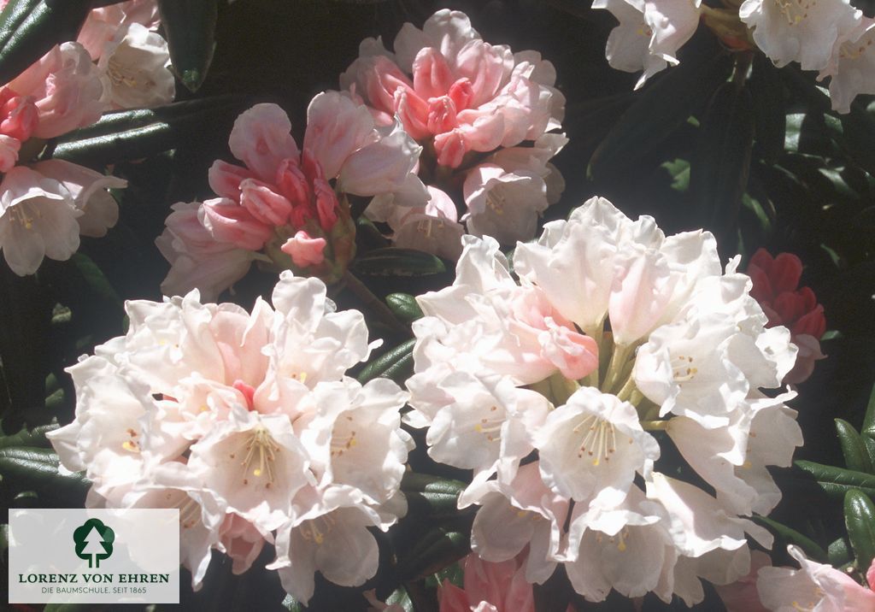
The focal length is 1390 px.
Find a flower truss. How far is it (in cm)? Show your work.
Pixel: (609, 404)
Edges: (472, 240), (745, 573)
Apparent size = √((745 − 472)² + (573 − 240)²) = 431 px
Actual size ≈ 14.7 cm
Distance from the camera = focal length × actual size / apparent size = 1390 × 14.7 / 431 = 47.4 cm
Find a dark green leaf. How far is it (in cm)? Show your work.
Pixel: (146, 131)
Edges: (46, 155), (248, 102)
Apparent size = √((248 − 46)² + (155 − 102)²) = 209 px
Actual size ≈ 8.7 cm
Distance from the camera = focal length × actual size / apparent size = 1390 × 8.7 / 209 = 57.9 cm
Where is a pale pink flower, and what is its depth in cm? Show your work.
Pixel: (245, 432)
Edges: (74, 366), (405, 503)
Apparent size = √((405 − 74)² + (503 − 366)²) = 358 px
Actual size ≈ 12.2 cm
Distance from the camera = focal length × actual size / apparent size = 1390 × 12.2 / 358 = 47.4 cm
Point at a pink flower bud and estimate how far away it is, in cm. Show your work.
Pixel: (233, 224)
Edges: (201, 208), (266, 241)
Apparent size = √((266 − 201)² + (241 − 208)²) = 73 px
Actual size ≈ 2.8 cm
Distance from the camera = focal length × actual size / apparent size = 1390 × 2.8 / 73 = 53.3 cm
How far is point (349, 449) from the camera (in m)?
0.480
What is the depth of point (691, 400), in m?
0.464
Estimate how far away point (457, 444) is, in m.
0.474
